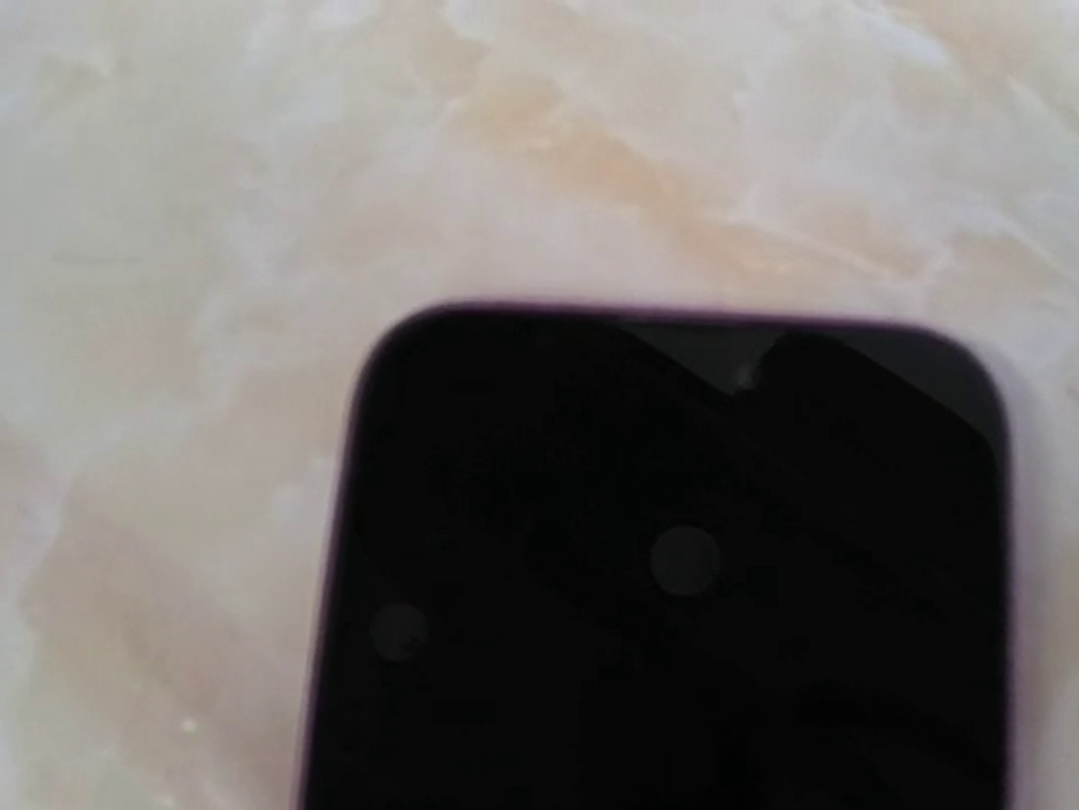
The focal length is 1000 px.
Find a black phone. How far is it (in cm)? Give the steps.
Position in the image: (663, 673)
Edges: (323, 624), (1009, 624)
Span in pixels = 1009 − 323 = 686 px
Real span ≈ 7.3 cm
Depth = focal length × real span / span in pixels = 1000 × 7.3 / 686 = 10.6 cm
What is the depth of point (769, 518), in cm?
10.2
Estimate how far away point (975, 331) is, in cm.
11.7
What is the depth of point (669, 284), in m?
0.119
